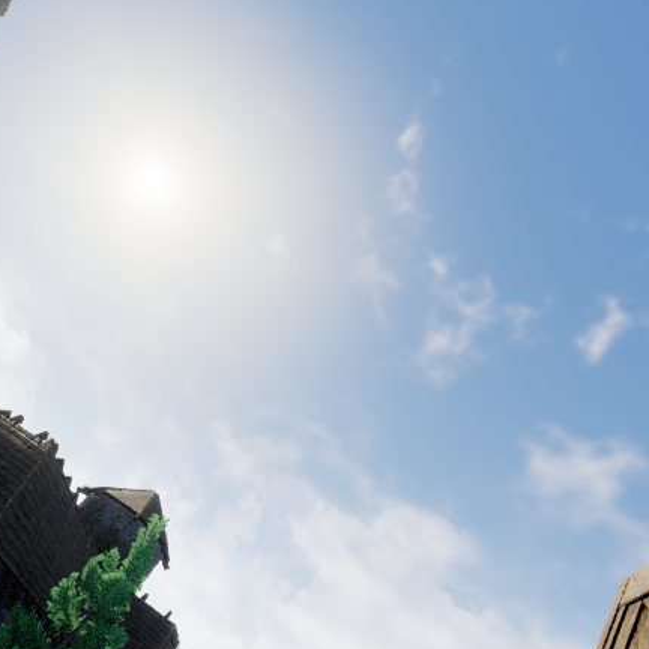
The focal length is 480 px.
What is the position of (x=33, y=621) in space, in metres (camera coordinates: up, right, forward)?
(-8.11, -7.96, 12.81)

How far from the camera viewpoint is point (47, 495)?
15.8 meters

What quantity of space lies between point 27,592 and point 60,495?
10.9 feet

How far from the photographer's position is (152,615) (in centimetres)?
2293

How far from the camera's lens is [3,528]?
12859 millimetres

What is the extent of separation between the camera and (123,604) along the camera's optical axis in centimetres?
1427

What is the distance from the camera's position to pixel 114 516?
24.8m

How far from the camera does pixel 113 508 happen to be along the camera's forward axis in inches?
986

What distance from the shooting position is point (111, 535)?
79.3ft

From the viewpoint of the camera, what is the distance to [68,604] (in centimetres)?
1368

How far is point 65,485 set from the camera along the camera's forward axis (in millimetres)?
17514

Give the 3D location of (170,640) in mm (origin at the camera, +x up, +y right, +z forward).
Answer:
(-15697, -7686, 23413)

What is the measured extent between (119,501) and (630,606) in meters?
24.8

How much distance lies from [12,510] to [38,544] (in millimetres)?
2728

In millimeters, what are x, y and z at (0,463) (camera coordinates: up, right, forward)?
(-4229, -9842, 14267)
